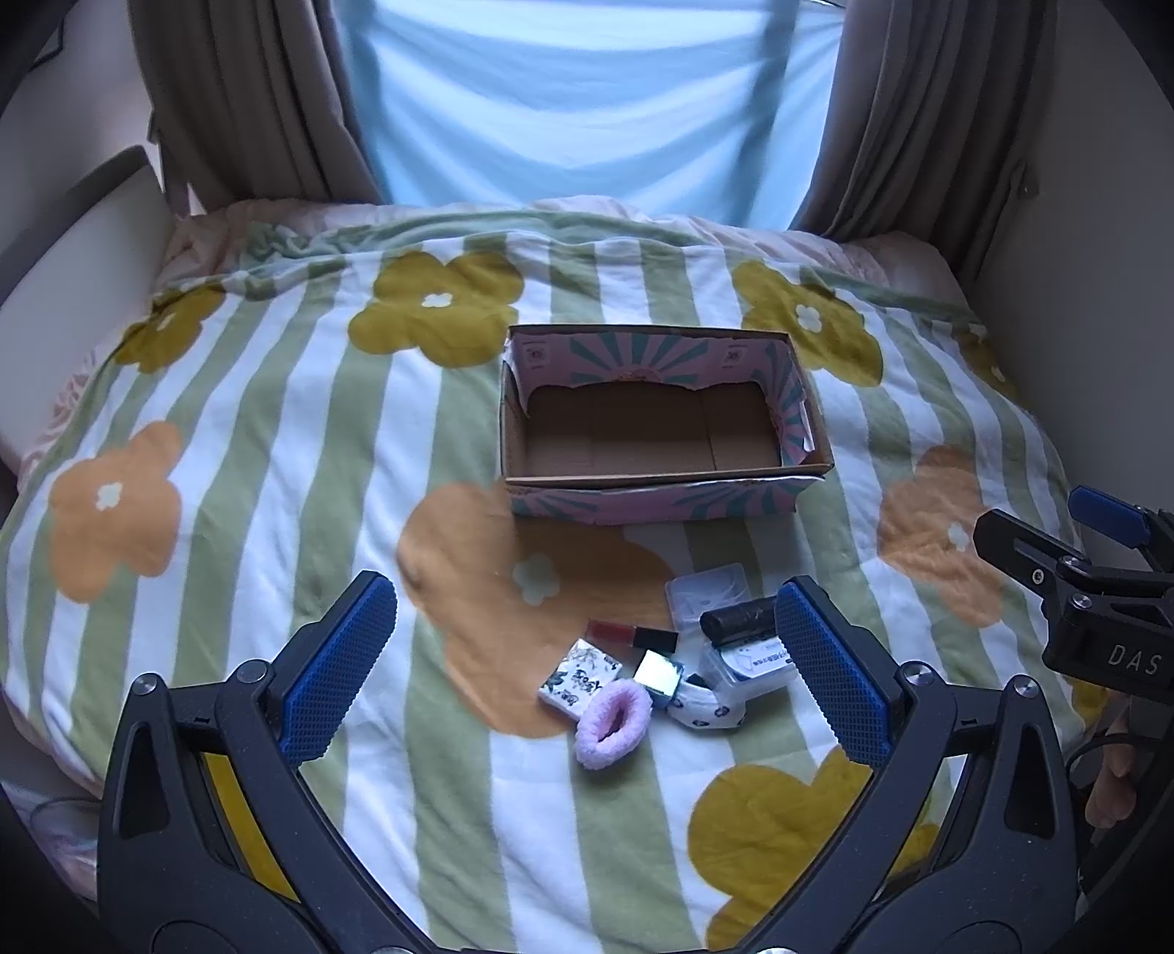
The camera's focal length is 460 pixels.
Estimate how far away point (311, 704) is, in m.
0.065
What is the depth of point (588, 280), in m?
0.590
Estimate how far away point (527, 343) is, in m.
0.426
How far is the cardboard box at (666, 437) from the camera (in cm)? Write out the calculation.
True size ≈ 18.4 cm
Opposite edges: (666, 327), (666, 520)
Apparent size = 520 - 327 = 193 px
Depth = focal length * true size / apparent size = 460 * 18.4 / 193 = 43.9 cm
